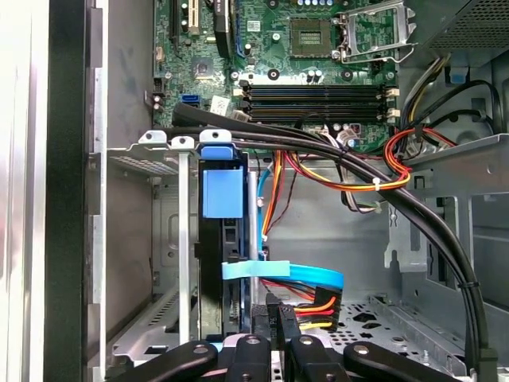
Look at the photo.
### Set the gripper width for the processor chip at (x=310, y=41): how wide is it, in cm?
~3.9cm

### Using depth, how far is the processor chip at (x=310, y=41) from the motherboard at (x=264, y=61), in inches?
~2.0in

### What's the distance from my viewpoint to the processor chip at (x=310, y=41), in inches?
~12.5in

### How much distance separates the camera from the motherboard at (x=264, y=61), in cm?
~31.6cm

